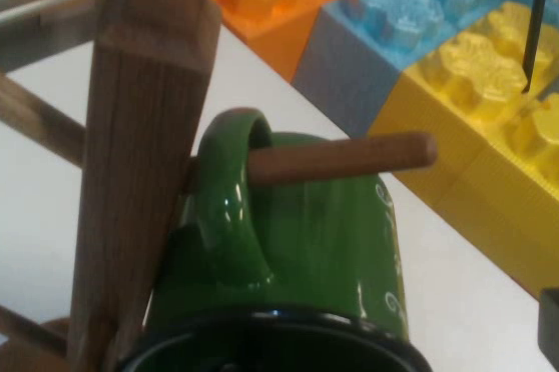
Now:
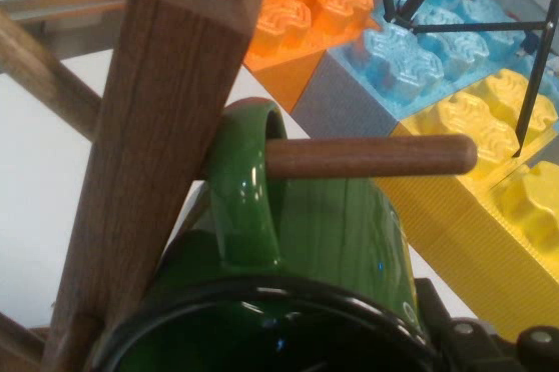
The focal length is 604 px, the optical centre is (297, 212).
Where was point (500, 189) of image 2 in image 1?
[511, 128]
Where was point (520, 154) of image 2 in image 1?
[529, 89]
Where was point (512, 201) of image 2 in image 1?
[524, 139]
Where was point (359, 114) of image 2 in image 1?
[361, 68]
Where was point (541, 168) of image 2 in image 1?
[551, 102]
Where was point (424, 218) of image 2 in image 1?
[437, 166]
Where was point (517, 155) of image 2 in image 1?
[526, 90]
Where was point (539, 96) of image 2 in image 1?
[544, 27]
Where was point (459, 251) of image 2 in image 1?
[475, 195]
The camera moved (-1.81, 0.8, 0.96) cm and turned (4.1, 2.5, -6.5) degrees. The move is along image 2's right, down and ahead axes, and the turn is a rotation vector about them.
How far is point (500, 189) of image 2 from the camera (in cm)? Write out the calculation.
Same point in image 1: (511, 128)
Lens distortion: small
Corrected for the turn = (511, 128) rotated by (-4.1, -2.5, 6.5) degrees = (486, 195)
Parallax in x = 486 - 500 = -14 px
Pixels from centre = 486 - 297 = 189 px
Depth = (focal length * move right - pixels from centre * move ahead) / parallax = (604 * (-1.81) - 189 * 0.96) / (-14) = (-1093.24 - 181.44) / (-14) = -1274.68 / (-14) = 91.0 cm
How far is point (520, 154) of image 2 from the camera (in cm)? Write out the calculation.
Same point in image 1: (529, 89)
Lens distortion: small
Corrected for the turn = (529, 89) rotated by (-4.1, -2.5, 6.5) degrees = (507, 160)
Parallax in x = 507 - 520 = -13 px
Pixels from centre = 507 - 297 = 210 px
Depth = (focal length * move right - pixels from centre * move ahead) / parallax = (604 * (-1.81) - 210 * 0.96) / (-13) = (-1093.24 - 201.6) / (-13) = -1294.84 / (-13) = 99.6 cm
